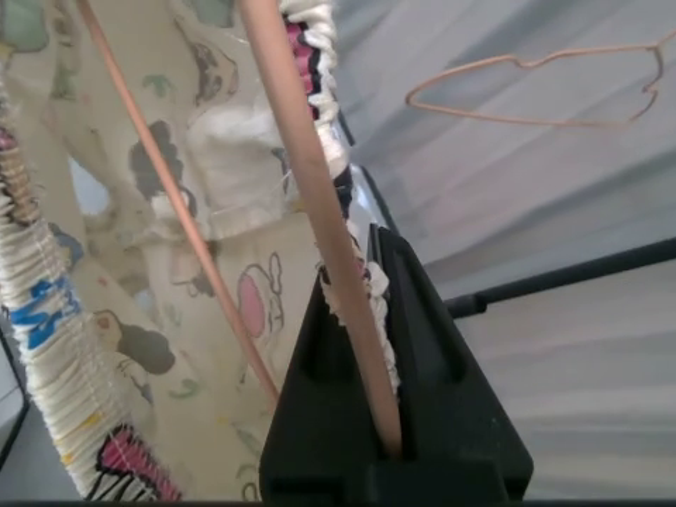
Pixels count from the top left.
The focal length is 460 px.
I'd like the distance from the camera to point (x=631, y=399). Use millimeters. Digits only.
1170
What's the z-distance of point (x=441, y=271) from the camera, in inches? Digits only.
57
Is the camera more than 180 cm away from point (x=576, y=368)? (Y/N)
N
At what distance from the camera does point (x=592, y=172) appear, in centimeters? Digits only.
113
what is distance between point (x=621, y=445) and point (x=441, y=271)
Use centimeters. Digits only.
67
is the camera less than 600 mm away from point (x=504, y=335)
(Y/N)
N
